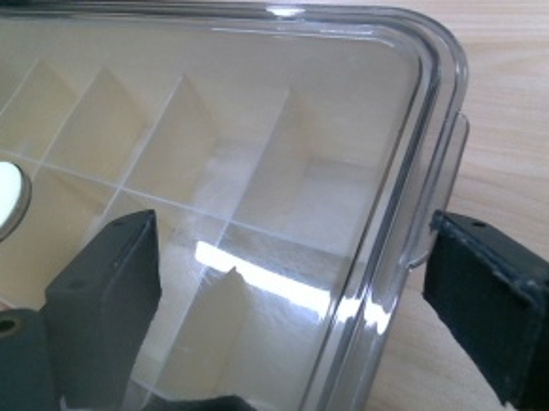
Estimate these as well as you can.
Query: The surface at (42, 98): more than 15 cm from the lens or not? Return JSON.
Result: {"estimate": true}
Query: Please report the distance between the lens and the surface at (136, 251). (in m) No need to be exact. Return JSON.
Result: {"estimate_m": 0.08}
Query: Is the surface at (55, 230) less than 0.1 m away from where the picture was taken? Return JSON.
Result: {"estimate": false}
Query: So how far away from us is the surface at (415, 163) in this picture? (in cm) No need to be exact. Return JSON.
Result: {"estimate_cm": 11}
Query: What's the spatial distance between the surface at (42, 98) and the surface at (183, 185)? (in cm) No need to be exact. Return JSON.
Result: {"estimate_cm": 12}
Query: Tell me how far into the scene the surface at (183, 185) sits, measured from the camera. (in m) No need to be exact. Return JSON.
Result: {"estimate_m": 0.21}
